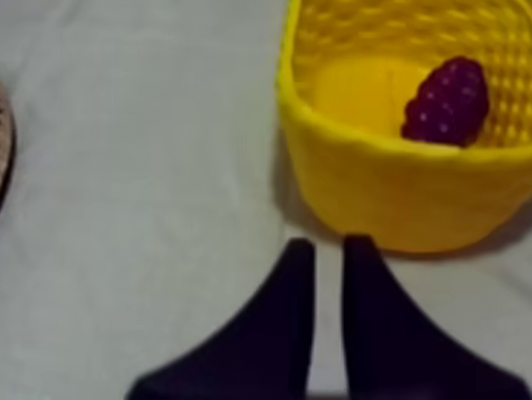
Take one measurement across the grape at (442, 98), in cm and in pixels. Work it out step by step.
Real size ≈ 5.1 cm
Edges: (417, 94), (488, 107)
Size in the image = √((488 - 417)² + (107 - 94)²) = 72 px
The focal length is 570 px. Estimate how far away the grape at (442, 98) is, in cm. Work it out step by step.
Distance from the camera = focal length · real size / size in the image = 570 · 5.1 / 72 = 40.4 cm
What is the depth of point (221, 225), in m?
0.353
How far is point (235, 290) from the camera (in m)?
0.321
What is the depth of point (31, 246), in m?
0.318
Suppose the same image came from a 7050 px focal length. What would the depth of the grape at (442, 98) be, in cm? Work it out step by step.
Distance from the camera = focal length · real size / size in the image = 7050 · 5.1 / 72 = 499.4 cm
